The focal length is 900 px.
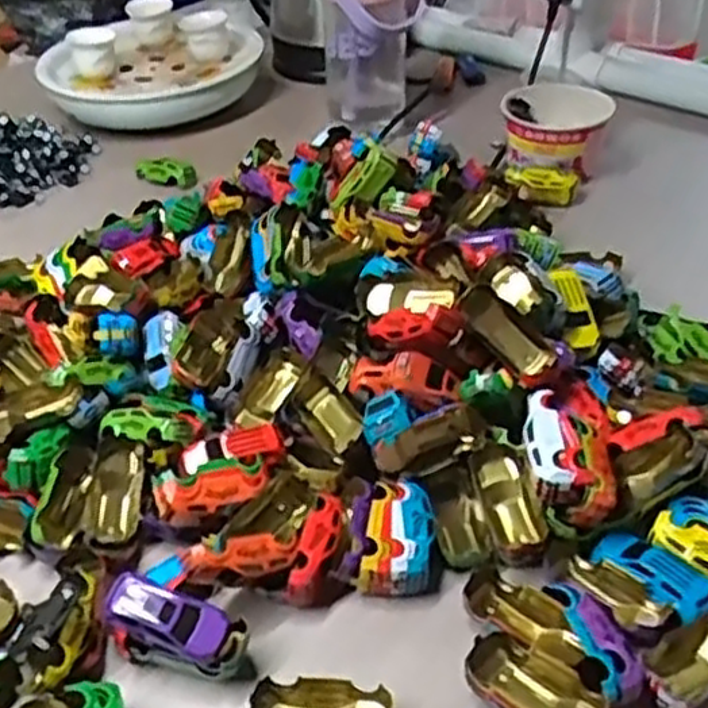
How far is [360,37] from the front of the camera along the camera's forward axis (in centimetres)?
83.4

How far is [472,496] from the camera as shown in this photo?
1.720 feet

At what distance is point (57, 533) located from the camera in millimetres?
509

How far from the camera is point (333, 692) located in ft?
1.407

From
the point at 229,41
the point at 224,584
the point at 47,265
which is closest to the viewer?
the point at 224,584

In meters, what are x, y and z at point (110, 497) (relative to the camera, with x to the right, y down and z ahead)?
(-0.145, 0.086, 0.531)

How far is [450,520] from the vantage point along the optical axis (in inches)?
20.91

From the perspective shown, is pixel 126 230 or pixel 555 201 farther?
pixel 555 201

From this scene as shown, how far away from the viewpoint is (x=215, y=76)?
99.2 cm

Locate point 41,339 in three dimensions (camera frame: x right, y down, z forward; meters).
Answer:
(-0.216, -0.010, 0.608)

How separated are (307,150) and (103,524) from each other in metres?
0.360

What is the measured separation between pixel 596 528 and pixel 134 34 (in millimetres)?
798

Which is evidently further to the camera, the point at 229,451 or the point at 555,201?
the point at 555,201

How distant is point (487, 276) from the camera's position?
0.595 meters

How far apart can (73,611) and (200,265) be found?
30.5cm

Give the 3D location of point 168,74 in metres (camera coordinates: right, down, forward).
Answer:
(-0.203, -0.305, 0.963)

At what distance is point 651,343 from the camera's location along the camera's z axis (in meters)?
0.602

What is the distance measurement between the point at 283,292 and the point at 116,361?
0.409 ft

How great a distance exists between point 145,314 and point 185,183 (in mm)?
260

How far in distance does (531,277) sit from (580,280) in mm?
43

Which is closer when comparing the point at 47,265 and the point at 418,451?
the point at 418,451

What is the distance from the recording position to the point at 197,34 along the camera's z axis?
965 millimetres

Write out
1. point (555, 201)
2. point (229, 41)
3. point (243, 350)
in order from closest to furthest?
point (243, 350)
point (555, 201)
point (229, 41)
